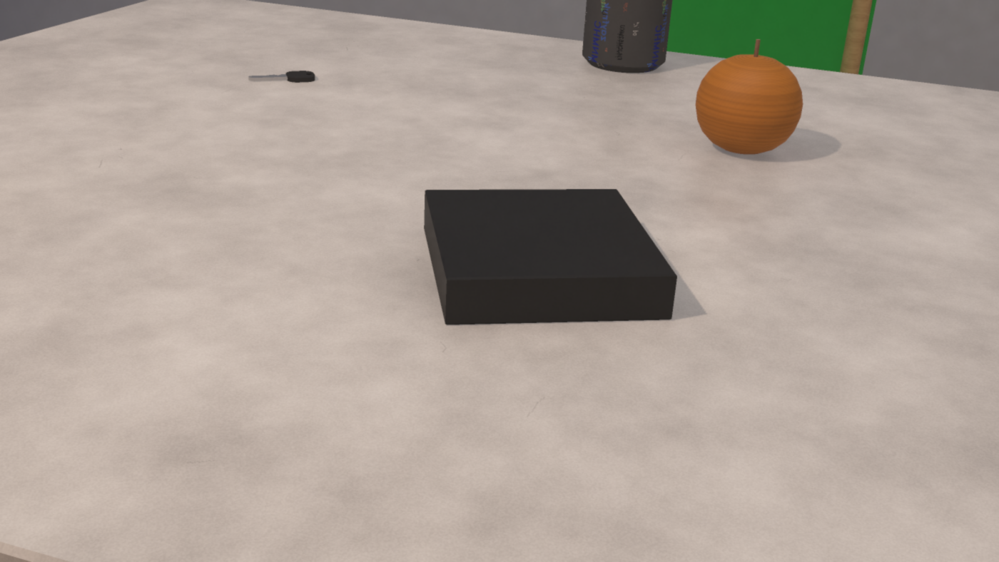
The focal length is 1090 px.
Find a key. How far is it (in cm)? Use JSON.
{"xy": [288, 76], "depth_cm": 76.2}
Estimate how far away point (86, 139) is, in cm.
62.8
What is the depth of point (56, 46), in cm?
81.9
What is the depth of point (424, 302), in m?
0.459
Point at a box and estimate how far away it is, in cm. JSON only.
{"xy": [544, 257], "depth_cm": 45.4}
